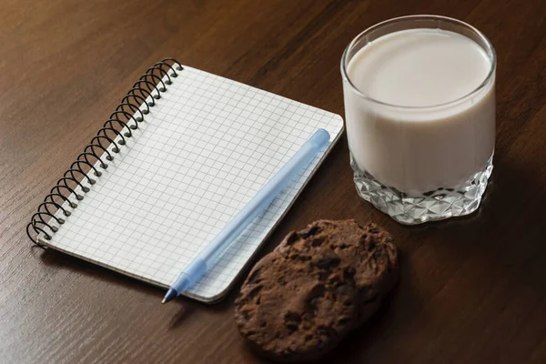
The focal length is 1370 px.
Operator: Please tell me the depth of the metal spiral binding at pixel (101, 147) as seen from the camera. Give it in millimetres. Roughly is fine. Write numbers in words.
Robot: Six hundred eighty-five millimetres
Operator: How far off is the glass of milk at pixel (419, 116) from whoever took this picture? Give it in millimetres. Roughly is fine. Write numbers in words.
Robot: Five hundred eighty-six millimetres
Operator: Does the blue pen at pixel (247, 215) fall at a range of less than 1000 millimetres from the camera? Answer yes or no.
Robot: Yes
Operator: If I'm looking through this camera, how far away is the spiral-bound notebook at pixel (177, 176)? Give it in millimetres. Roughly is fine. Write numbers in words.
Robot: Six hundred seventy millimetres
Operator: depth from camera for the chocolate chip cookie at pixel (315, 289)
Give it in millimetres. Roughly is fine. Write numbers in words.
Robot: Five hundred eighty-nine millimetres
Operator: Give me the depth of the glass rim at pixel (421, 18). Give it in millimetres. Roughly is fine. Write numbers in words.
Robot: Six hundred twenty-two millimetres
Operator: Give the depth of the surface at (520, 87) relative to the camera. Give it in millimetres. Roughly is fine. Write numbers in words.
Robot: Six hundred eighty-two millimetres
Operator: What's the depth to the surface at (75, 247)? Give it in millimetres. Roughly is fine. Write numbers in words.
Robot: Six hundred forty-two millimetres
